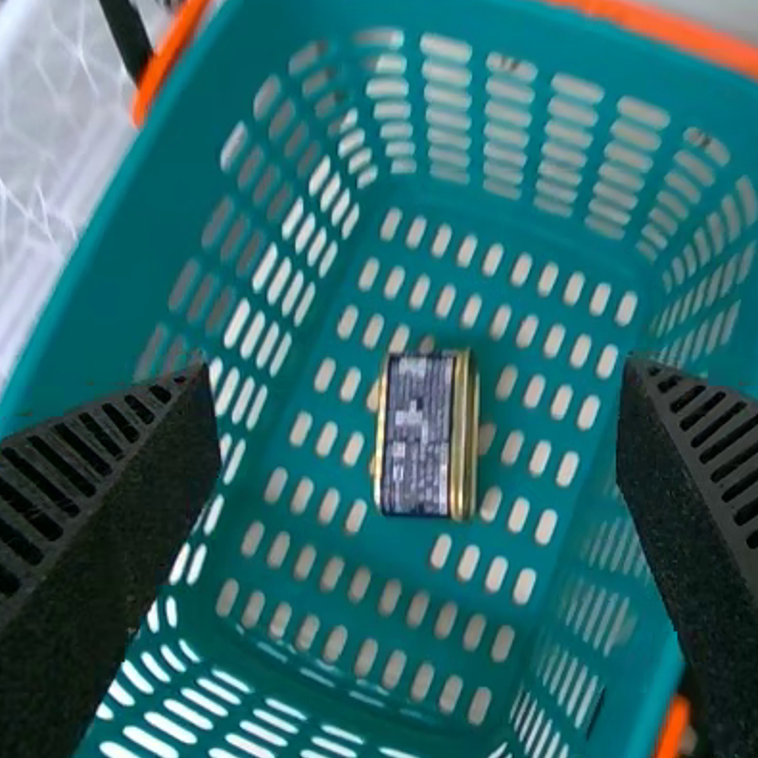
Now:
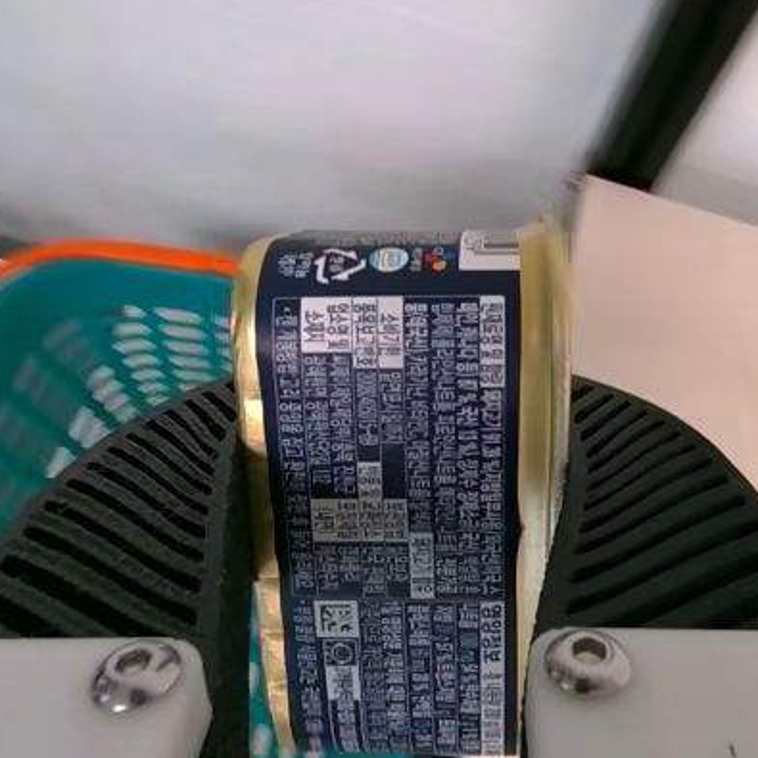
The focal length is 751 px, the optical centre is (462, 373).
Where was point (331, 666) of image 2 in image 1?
moved
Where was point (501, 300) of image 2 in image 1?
moved
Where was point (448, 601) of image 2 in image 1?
moved
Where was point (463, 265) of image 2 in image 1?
moved
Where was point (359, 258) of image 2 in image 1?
moved
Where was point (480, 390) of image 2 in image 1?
moved
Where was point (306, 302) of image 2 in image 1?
moved
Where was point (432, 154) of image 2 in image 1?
out of view
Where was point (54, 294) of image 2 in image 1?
out of view
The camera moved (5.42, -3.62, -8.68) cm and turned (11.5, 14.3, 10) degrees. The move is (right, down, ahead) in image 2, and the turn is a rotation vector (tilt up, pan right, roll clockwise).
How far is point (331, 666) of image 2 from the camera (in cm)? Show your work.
In image 1: it moved, so can't triangulate
Depth by eye ≈ 12.1 cm
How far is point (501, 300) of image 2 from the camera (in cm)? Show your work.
In image 1: it moved, so can't triangulate
Depth by eye ≈ 10.6 cm
